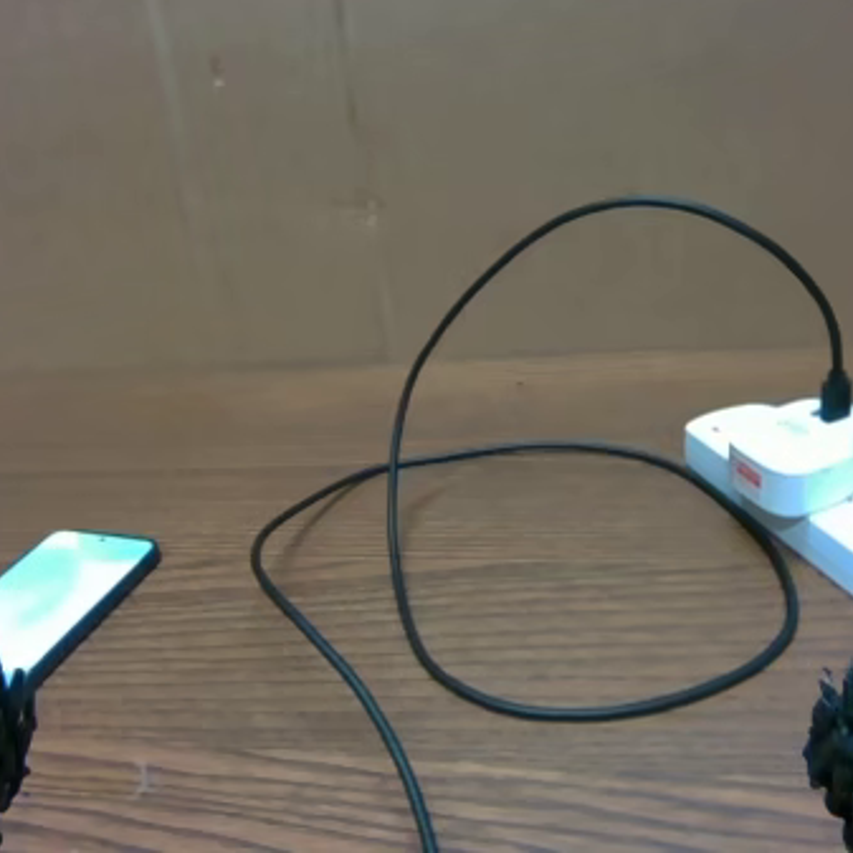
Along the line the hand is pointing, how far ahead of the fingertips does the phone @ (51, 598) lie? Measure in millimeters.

256 mm

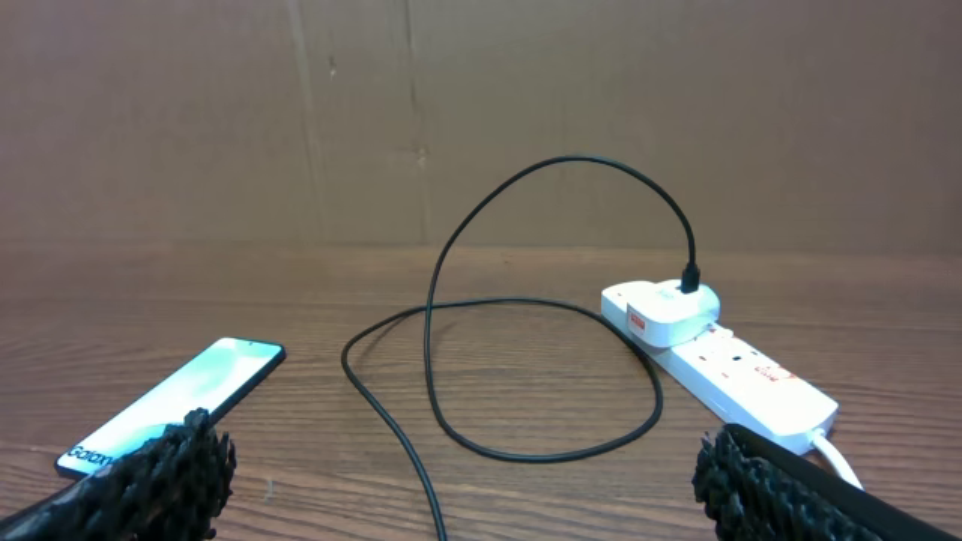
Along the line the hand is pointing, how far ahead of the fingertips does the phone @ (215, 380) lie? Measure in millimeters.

251 mm

